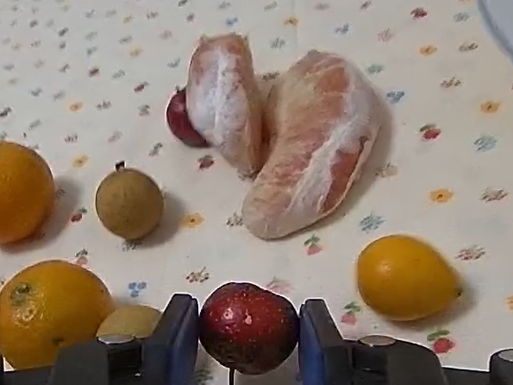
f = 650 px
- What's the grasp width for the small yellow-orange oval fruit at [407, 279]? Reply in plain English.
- Close to 2.8 cm.
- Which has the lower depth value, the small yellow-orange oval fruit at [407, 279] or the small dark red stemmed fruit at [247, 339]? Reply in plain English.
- That would be the small dark red stemmed fruit.
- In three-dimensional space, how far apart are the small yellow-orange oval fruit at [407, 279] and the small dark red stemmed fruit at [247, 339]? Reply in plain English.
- ~5.0 cm
